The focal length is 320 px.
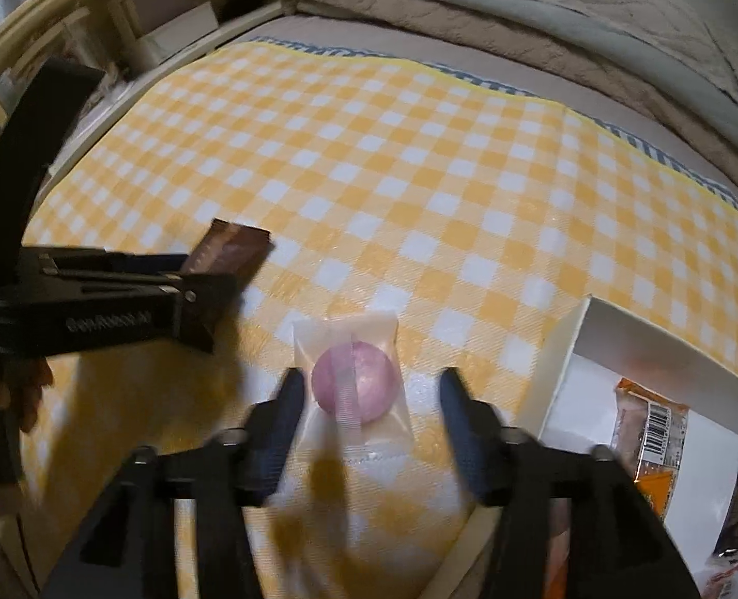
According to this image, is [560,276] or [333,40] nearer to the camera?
[560,276]

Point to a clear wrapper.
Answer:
[354, 384]

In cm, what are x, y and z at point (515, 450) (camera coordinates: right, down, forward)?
(4.0, 4.1, 7.3)

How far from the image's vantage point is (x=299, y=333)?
0.545 ft

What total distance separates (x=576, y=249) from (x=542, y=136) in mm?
111

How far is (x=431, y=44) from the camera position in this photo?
35.1cm

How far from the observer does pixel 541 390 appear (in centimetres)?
11.3

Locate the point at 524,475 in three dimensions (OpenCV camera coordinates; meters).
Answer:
(0.038, 0.044, 0.063)

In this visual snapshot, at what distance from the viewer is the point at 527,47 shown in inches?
12.25

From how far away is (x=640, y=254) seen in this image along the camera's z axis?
15.7 cm

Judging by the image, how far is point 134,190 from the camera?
22.6 centimetres

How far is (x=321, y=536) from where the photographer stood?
0.12 m

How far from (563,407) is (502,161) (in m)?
0.17

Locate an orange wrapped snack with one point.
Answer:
(650, 434)

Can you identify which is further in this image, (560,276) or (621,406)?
(560,276)

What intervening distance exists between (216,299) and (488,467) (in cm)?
15.3

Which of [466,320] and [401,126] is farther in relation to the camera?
[401,126]

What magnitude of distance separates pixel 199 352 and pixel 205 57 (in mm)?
410

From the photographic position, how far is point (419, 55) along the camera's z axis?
0.33 meters
